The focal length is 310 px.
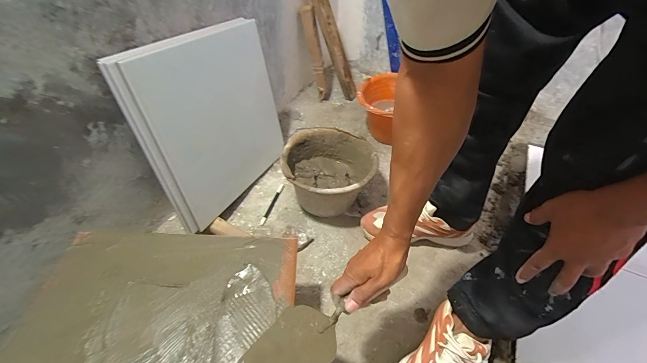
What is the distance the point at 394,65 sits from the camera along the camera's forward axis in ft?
3.772

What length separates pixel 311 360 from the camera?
1.441ft

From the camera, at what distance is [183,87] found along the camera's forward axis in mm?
662

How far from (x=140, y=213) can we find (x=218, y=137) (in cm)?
26.1

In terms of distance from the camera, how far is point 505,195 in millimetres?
938

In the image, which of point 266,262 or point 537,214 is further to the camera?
point 266,262

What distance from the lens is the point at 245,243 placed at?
0.566 meters

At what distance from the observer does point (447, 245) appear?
0.811 m

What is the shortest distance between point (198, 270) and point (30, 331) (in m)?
0.238

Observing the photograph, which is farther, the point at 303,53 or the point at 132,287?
the point at 303,53

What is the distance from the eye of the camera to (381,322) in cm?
67.0

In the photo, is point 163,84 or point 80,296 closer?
point 80,296

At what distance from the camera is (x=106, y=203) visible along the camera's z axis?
66.2 centimetres

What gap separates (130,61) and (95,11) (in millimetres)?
97

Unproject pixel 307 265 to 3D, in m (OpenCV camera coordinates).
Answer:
(-0.039, 0.205, 0.751)

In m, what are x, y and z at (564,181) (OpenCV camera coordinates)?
(0.321, 0.000, 0.406)

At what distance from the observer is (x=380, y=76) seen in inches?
44.49

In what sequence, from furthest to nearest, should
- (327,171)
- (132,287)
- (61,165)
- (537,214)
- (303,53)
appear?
(303,53) → (327,171) → (61,165) → (132,287) → (537,214)

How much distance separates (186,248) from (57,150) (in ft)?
0.920

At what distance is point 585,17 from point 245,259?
597 millimetres

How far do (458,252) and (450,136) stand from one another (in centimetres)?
50.1

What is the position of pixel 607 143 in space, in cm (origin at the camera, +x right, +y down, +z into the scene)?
(34.3, -4.6, 36.7)

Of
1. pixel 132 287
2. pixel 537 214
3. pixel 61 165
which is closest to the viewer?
pixel 537 214
